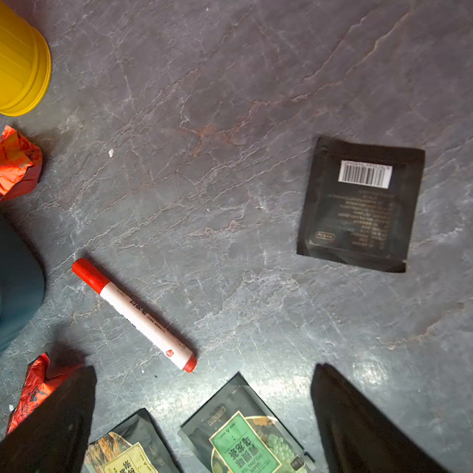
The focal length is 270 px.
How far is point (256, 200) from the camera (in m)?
0.230
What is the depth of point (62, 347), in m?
0.278
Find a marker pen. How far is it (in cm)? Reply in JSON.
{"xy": [124, 304], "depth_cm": 24.5}
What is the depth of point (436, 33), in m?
0.197
